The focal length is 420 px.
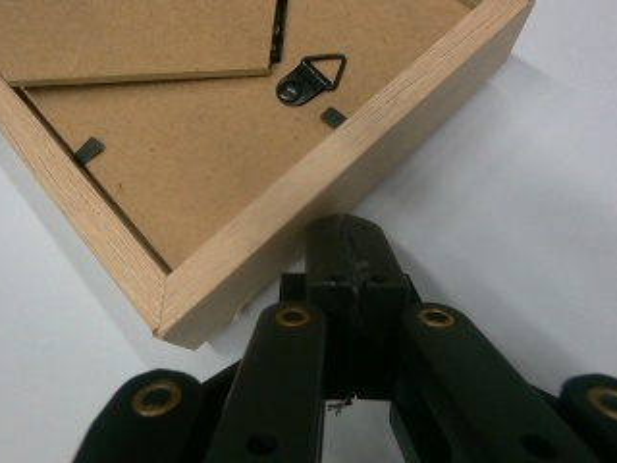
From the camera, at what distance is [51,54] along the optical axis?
0.364ft

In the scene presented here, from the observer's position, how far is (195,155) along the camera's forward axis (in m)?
0.092

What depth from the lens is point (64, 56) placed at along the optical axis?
0.111 meters

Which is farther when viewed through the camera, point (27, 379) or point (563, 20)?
point (563, 20)

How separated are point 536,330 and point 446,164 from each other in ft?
0.165

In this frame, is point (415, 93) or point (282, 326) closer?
point (282, 326)

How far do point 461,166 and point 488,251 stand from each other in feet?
0.086

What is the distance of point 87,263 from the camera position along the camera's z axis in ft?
0.394

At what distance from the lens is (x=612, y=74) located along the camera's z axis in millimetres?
130

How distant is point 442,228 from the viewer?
0.116m

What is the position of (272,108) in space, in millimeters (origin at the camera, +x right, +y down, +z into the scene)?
(-8, -28, 97)

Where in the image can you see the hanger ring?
[309,76]

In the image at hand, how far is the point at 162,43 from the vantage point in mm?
104

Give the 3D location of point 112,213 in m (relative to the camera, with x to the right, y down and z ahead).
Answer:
(-0.044, -0.004, 0.093)

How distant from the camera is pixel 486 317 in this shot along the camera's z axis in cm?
10.6

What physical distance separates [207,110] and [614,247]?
10.9cm

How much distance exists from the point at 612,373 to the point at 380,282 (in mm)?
72

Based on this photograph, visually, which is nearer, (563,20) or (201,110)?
(201,110)
